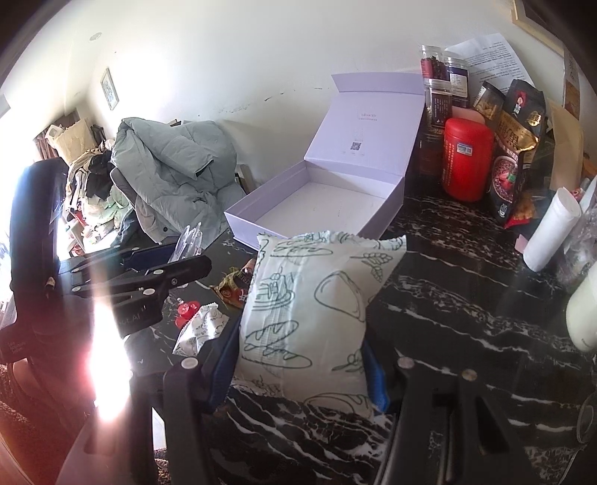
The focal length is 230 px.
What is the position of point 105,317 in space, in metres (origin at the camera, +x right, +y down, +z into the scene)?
(-0.095, 0.029, 0.082)

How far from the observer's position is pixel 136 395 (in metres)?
0.05

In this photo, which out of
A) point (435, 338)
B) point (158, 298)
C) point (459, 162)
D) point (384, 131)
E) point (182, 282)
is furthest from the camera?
point (384, 131)

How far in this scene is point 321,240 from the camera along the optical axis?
4.40 inches

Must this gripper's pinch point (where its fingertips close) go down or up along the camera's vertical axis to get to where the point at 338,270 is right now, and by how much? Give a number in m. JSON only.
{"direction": "up", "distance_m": 0.032}

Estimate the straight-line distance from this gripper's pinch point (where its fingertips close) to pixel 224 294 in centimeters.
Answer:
14.7

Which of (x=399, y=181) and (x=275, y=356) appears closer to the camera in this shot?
(x=275, y=356)

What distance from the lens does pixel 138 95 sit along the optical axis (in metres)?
0.96

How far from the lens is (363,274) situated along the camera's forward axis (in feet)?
0.31

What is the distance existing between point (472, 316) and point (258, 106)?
884 mm

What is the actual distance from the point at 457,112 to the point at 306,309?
1.668ft

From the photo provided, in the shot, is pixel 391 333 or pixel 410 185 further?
pixel 410 185

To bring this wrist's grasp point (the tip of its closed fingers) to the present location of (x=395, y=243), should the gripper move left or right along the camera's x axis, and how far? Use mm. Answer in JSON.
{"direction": "right", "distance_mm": 48}

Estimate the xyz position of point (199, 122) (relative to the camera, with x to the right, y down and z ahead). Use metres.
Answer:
(-0.429, -0.597, 0.818)

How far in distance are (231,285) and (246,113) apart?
2.610 feet

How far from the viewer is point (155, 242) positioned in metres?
0.84

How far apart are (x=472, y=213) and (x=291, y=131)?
64.3 cm

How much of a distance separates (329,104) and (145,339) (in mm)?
749

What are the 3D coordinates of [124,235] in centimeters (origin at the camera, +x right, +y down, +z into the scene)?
(-75.9, -10.0, 80.2)

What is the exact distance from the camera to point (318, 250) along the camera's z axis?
0.342 feet

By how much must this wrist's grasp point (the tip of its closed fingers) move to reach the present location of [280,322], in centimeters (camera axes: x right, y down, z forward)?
(-0.8, -1.0, -3.8)

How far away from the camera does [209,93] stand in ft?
2.47

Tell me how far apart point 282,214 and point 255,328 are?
0.35 m

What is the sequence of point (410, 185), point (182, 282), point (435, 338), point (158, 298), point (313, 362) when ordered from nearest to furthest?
point (313, 362), point (158, 298), point (182, 282), point (435, 338), point (410, 185)

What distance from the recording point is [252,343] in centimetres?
9.1

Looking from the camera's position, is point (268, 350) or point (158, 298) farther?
point (158, 298)

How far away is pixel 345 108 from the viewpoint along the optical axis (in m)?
0.44
